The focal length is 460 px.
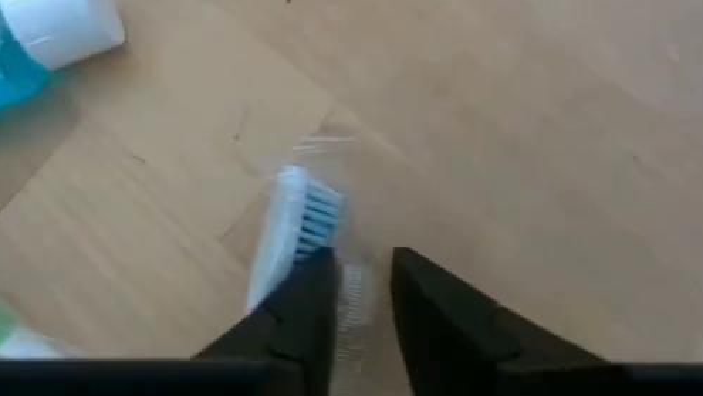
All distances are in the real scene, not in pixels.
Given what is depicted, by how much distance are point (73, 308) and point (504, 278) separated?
96 mm

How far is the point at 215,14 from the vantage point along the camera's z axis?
0.366 ft

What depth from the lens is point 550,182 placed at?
4.13 inches

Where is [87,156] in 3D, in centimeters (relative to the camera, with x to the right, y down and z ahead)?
(-6.4, -1.0, 10.7)

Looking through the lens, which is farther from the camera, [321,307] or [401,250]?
[401,250]

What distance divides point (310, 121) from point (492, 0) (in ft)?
0.17

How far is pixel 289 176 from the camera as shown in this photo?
0.10m

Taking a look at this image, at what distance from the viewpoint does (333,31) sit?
0.362 ft

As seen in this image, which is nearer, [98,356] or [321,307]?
[321,307]

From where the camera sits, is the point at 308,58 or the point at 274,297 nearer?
the point at 274,297

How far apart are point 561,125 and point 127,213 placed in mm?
101

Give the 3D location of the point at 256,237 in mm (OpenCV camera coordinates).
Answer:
(-21, 9, 101)

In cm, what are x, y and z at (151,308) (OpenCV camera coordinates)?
(-4.4, 2.5, 9.9)

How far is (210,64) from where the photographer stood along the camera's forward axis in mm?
110

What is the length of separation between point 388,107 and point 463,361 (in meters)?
0.06

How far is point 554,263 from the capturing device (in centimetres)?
10.3

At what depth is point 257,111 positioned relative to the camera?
0.11 metres

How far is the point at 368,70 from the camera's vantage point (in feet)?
0.36

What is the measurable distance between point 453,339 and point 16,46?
4.42 inches

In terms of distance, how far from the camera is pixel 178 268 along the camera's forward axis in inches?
3.94

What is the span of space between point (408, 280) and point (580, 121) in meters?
0.06
